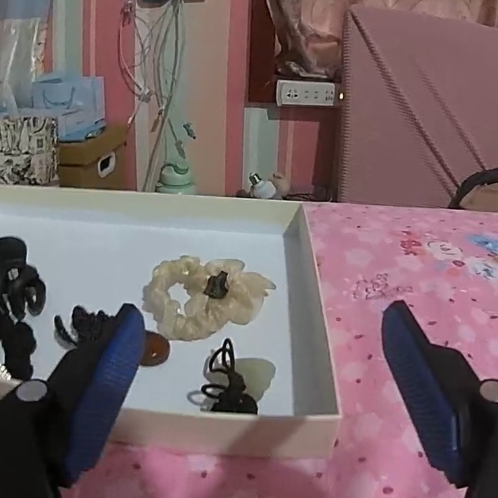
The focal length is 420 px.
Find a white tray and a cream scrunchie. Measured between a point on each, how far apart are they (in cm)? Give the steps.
White tray: at (97, 247), depth: about 34.6 cm
Cream scrunchie: at (204, 315), depth: about 26.4 cm
Offset in the image plane: about 11.0 cm
Depth offset = 34.6 - 26.4 = 8.2 cm
Total distance = sqrt(offset in the image plane^2 + depth offset^2) = sqrt(11.0^2 + 8.2^2) = 13.7 cm
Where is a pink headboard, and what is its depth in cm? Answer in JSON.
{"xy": [436, 92], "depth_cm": 93.6}
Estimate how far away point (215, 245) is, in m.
0.365
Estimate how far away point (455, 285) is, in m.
0.298
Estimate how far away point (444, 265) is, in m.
0.324
